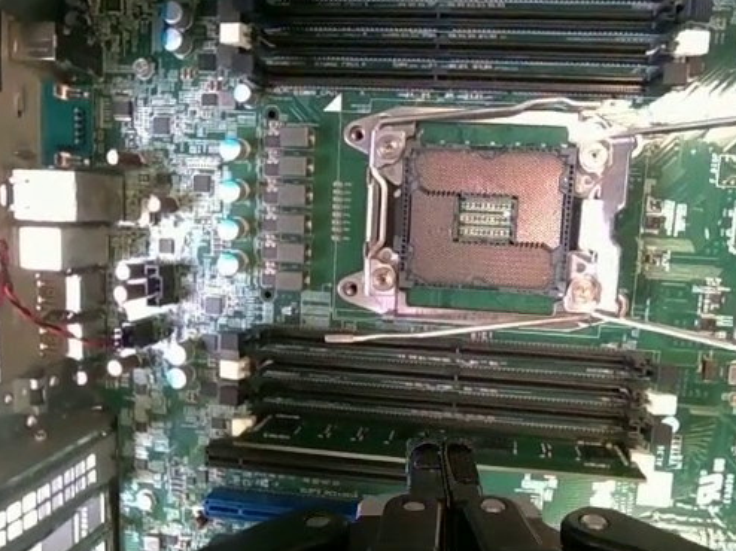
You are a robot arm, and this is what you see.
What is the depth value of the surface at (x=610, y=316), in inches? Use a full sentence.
From where the picture was taken, the surface at (x=610, y=316) is about 7.4 in away.
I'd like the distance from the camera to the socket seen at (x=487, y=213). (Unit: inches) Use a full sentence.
In this image, the depth of the socket seen at (x=487, y=213) is roughly 8.1 in.
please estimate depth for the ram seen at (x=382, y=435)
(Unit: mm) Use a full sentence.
The camera sees the ram seen at (x=382, y=435) at a depth of 207 mm.
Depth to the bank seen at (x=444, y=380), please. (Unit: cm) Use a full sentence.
From the viewpoint of this photo, the bank seen at (x=444, y=380) is 21.2 cm away.
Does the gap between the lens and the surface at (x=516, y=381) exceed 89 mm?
Yes.
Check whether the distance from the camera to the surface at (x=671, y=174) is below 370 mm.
Yes.
